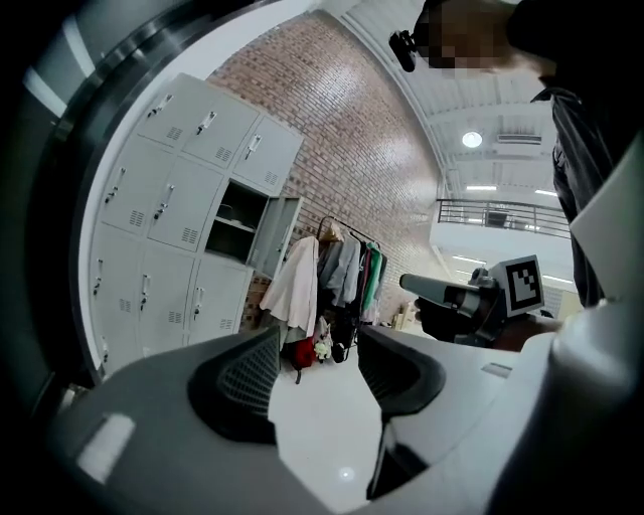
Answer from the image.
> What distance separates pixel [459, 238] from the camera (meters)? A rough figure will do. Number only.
3.8
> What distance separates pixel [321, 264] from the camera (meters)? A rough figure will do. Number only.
1.6
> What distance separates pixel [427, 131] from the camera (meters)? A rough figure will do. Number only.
3.2
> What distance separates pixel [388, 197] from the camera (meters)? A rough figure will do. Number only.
2.3
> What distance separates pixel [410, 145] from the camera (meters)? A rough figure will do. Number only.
2.6
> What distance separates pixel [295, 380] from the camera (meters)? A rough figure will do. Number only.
1.2
